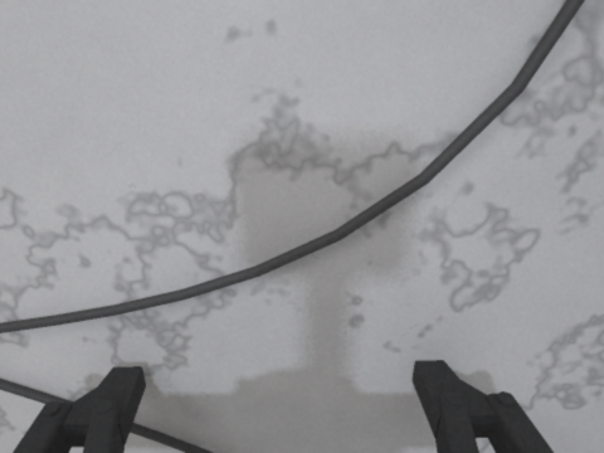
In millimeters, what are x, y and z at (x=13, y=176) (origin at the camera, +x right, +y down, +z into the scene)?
(-81, -14, 114)

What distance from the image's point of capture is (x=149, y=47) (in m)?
0.102

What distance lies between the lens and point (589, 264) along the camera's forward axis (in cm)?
13.0

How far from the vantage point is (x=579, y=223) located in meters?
0.124

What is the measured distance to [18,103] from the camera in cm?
10.6

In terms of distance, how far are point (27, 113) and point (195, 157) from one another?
0.045 metres

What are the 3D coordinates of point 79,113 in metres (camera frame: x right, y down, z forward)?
(-0.058, -0.029, 0.108)

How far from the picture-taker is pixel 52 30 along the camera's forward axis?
10.0 cm

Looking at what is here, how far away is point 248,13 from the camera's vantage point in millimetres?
100

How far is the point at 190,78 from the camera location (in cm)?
10.5

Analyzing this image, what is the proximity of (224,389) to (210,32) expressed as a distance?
11.4cm

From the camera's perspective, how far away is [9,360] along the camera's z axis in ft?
0.459

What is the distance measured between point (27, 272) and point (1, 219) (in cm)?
1.8

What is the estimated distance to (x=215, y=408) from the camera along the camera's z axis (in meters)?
0.150

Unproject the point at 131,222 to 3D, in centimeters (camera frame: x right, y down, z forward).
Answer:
(-5.0, -0.1, 12.0)

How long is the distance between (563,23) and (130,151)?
4.33 inches

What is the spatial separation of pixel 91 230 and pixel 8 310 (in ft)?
0.141
